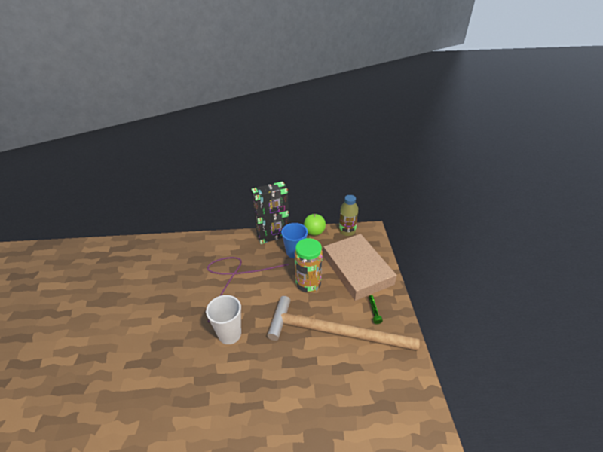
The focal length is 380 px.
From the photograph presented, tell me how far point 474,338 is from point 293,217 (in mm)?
1275

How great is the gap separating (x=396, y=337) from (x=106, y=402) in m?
0.627

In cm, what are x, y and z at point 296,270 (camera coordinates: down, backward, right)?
(11.2, -94.4, -1.2)

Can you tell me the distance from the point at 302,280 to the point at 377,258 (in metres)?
0.217

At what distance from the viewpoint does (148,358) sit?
0.845m

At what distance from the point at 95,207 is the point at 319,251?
2.265 m

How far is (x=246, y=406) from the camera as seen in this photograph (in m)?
0.764

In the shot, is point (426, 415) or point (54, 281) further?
point (54, 281)

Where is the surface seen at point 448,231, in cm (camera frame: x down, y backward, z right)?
(3.6, -239.5, 93.4)

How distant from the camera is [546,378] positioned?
1.672m

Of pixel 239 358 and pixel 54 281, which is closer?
pixel 239 358

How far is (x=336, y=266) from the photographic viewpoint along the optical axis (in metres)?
1.003

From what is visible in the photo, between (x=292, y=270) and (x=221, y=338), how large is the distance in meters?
0.274

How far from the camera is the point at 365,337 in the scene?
2.815 ft

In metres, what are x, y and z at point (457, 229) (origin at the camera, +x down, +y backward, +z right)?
(0.022, -2.410, 0.993)

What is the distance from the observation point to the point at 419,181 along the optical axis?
2.805 meters

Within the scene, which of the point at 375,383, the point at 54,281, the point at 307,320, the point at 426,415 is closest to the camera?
the point at 426,415

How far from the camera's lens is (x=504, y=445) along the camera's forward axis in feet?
4.830

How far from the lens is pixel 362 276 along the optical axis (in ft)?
3.174

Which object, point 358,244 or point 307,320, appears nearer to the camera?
point 307,320

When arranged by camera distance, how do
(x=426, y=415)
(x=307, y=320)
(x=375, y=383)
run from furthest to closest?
(x=307, y=320) > (x=375, y=383) > (x=426, y=415)

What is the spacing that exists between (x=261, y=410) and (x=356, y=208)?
1.913 feet

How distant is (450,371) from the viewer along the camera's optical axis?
1.702 metres
